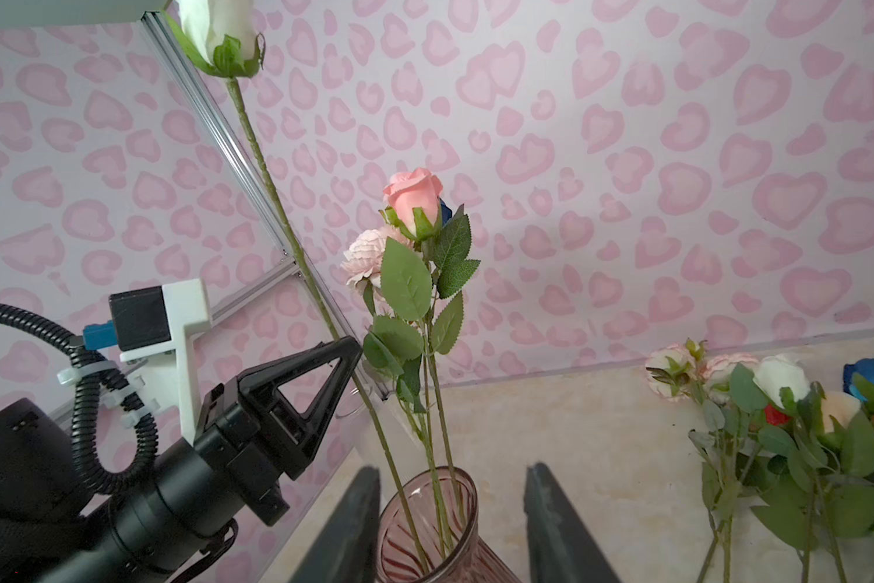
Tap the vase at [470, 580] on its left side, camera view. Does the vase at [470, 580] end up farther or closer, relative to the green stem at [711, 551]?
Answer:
closer
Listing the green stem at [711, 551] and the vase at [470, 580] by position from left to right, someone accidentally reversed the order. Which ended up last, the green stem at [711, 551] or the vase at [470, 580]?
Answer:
the vase
